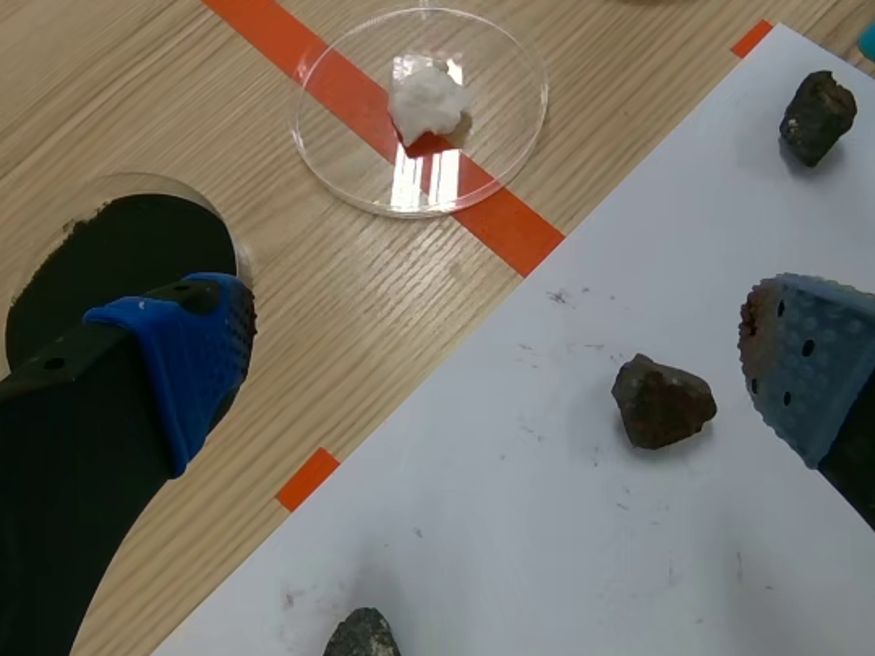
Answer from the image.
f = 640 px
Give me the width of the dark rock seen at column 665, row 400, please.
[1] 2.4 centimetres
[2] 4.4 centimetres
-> [1] 2.4 centimetres
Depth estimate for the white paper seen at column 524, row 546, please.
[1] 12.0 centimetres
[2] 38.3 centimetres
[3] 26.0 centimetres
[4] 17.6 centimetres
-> [4] 17.6 centimetres
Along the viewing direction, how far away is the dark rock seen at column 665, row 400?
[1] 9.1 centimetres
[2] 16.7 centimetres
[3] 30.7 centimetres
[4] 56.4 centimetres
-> [2] 16.7 centimetres
